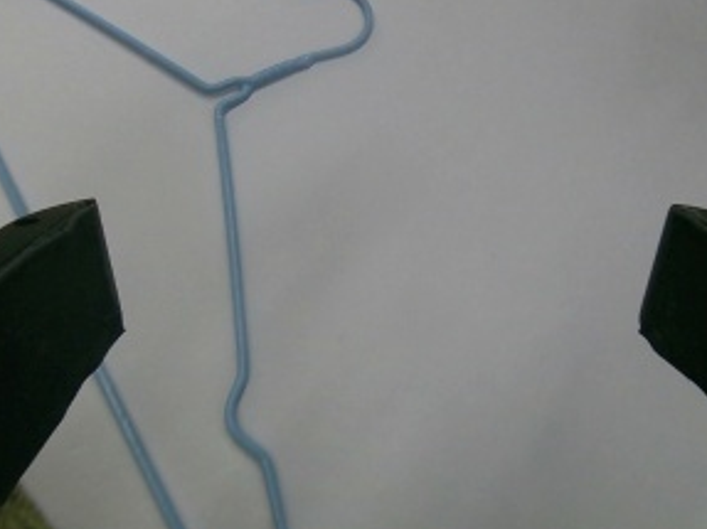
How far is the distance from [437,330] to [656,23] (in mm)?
228

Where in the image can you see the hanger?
[235, 281]

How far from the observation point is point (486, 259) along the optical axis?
0.245 meters

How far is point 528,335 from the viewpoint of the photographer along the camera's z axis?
0.767 ft

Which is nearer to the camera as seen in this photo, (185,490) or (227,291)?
(185,490)

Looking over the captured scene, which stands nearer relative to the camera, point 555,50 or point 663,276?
point 663,276

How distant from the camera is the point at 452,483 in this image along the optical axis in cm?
20.9

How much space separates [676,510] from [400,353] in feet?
0.414

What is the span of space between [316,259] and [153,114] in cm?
10.8

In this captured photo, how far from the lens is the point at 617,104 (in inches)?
11.15

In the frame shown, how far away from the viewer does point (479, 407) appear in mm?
221

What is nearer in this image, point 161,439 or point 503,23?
point 161,439

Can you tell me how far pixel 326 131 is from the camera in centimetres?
26.3

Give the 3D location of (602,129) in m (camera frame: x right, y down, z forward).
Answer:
(0.128, -0.070, 0.277)

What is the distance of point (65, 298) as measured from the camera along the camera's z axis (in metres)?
0.075

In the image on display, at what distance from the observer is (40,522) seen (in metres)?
0.190

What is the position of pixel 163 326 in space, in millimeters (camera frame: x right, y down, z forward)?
(-79, 26, 222)

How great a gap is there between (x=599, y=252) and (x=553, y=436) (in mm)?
90
